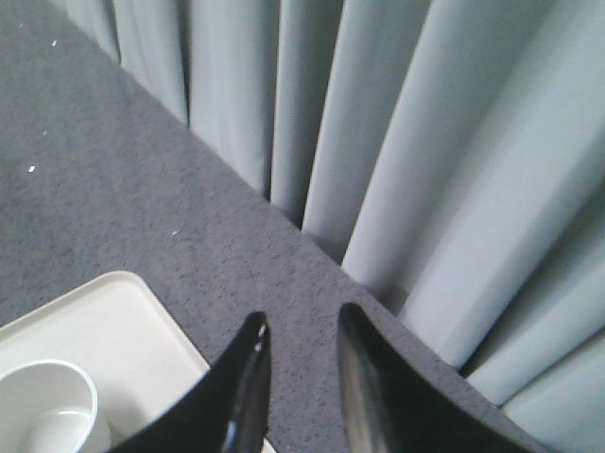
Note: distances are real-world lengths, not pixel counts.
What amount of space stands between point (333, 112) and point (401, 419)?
1.472 ft

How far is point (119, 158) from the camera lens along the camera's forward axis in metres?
0.695

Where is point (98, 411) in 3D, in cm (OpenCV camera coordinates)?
(-15.6, 15.3, 36.5)

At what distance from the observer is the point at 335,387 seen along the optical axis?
48.6 cm

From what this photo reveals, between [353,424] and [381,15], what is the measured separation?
1.287 ft

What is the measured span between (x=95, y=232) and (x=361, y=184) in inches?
13.41

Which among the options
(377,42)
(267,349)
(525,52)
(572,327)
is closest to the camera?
(267,349)

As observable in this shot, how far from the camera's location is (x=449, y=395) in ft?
1.631

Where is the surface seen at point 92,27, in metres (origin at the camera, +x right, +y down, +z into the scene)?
(-0.399, -0.362, 0.905)

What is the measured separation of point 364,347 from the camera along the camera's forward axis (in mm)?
91

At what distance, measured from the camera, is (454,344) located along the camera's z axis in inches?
19.74

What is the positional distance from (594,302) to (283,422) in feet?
0.960

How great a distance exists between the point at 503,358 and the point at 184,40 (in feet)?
1.914

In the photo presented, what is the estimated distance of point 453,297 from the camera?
1.555 feet

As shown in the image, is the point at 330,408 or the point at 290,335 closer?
the point at 330,408

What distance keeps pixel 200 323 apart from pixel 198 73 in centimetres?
37.3

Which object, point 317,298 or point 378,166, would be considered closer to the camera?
point 378,166

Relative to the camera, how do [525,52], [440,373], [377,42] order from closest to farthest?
[525,52], [377,42], [440,373]

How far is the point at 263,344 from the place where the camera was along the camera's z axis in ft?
0.313

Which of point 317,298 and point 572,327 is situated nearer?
point 572,327

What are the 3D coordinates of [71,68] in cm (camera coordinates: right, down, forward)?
(-40.7, -26.3, 83.8)

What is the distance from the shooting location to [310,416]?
0.462 metres

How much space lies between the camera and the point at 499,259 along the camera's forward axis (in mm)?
400
